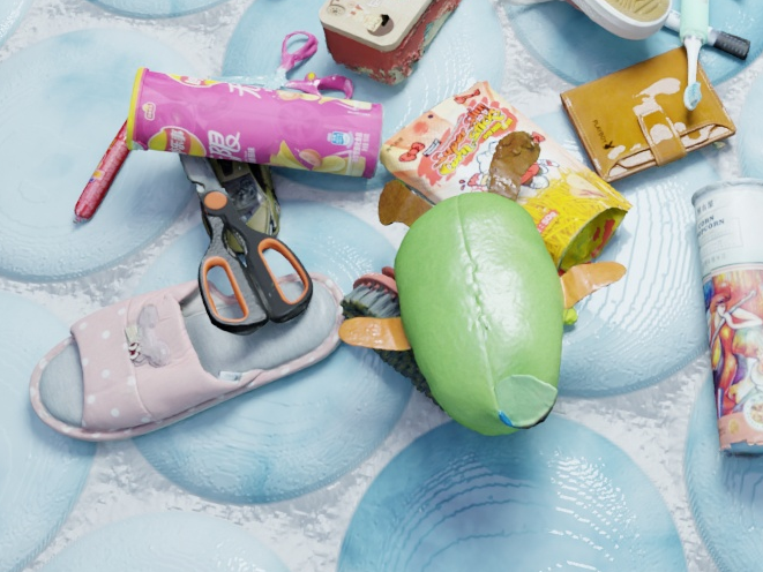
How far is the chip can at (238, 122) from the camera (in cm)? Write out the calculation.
Edge pixels: (130, 107), (381, 142)
Actual size parallel to the image plane ≈ 22.1 cm
Apparent size = √((381 − 130)² + (142 − 107)²) = 253 px
Focal length ≈ 1060 px
Depth = focal length × actual size / apparent size = 1060 × 22.1 / 253 = 92.6 cm
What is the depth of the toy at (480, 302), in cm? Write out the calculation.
Edge pixels: (534, 139), (407, 377)
Actual size parallel to the image plane ≈ 20.7 cm
Apparent size = √((534 − 407)² + (377 − 139)²) = 270 px
Depth = focal length × actual size / apparent size = 1060 × 20.7 / 270 = 81.3 cm
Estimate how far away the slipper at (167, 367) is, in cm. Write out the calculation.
Edge pixels: (32, 407), (337, 286)
Actual size parallel to the image plane ≈ 27.6 cm
Apparent size = √((337 − 32)² + (407 − 286)²) = 328 px
Depth = focal length × actual size / apparent size = 1060 × 27.6 / 328 = 89.2 cm
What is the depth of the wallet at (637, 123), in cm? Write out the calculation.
Edge pixels: (580, 142), (712, 89)
Actual size parallel to the image plane ≈ 12.8 cm
Apparent size = √((712 − 580)² + (142 − 89)²) = 142 px
Depth = focal length × actual size / apparent size = 1060 × 12.8 / 142 = 95.5 cm
